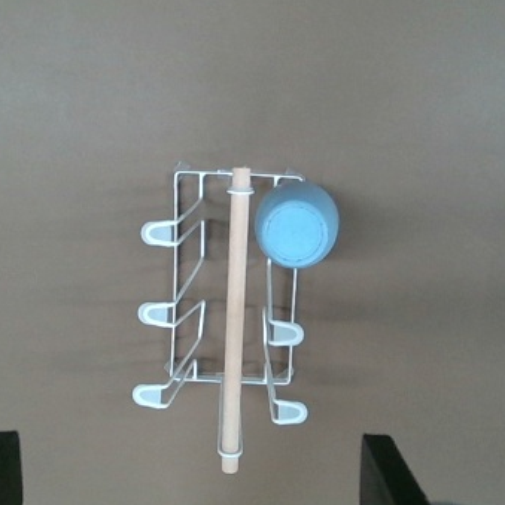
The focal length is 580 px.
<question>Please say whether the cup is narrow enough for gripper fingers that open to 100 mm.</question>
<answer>Yes</answer>
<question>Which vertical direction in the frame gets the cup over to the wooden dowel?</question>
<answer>down</answer>
